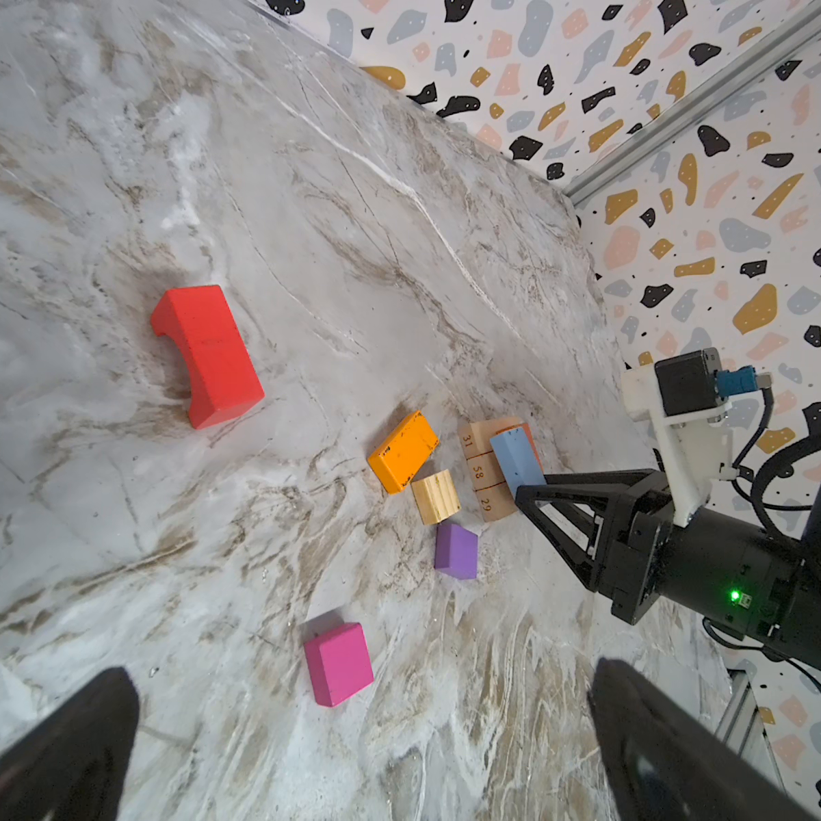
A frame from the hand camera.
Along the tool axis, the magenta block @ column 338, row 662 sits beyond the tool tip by 4.2 inches.
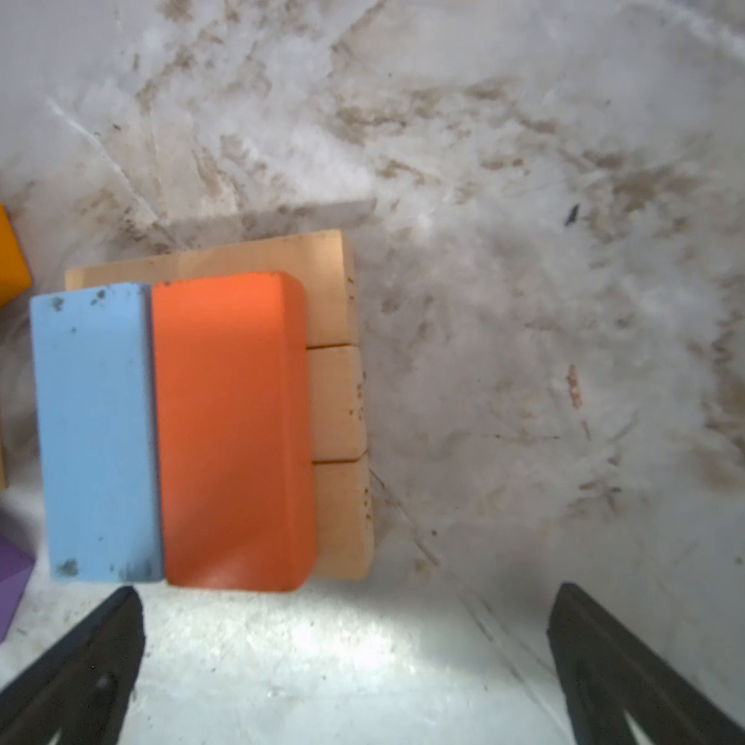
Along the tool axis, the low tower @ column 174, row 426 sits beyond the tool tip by 0.4 inches.
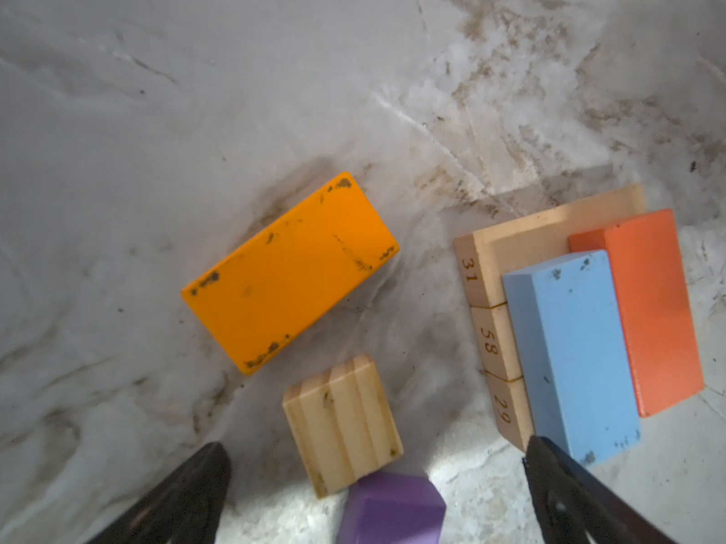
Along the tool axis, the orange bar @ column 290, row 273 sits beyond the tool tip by 0.8 inches.
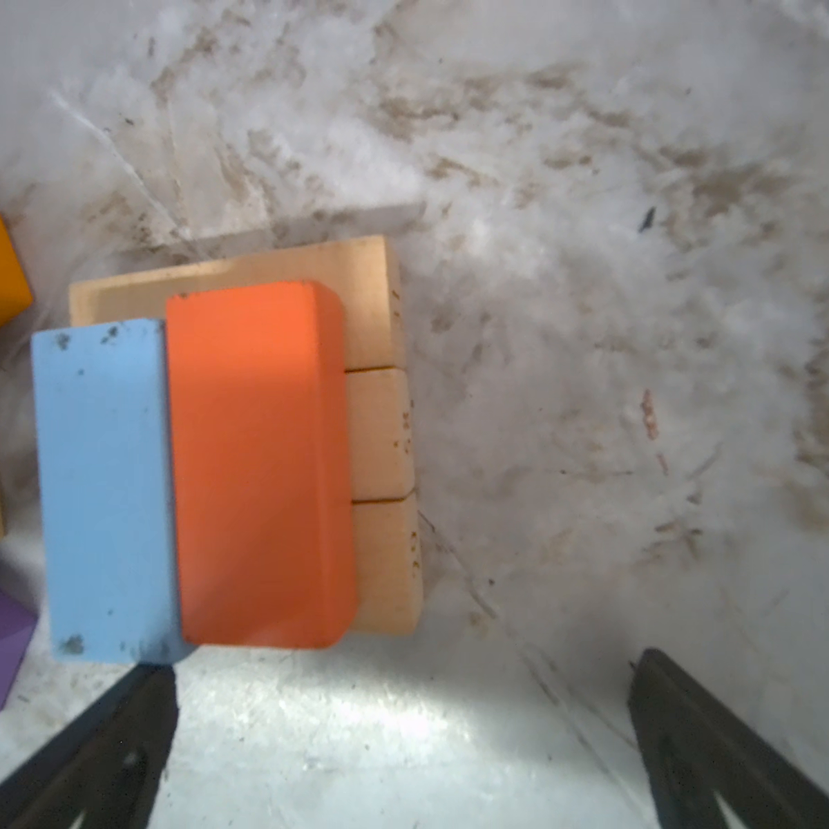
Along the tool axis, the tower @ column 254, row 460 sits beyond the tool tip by 0.3 inches.
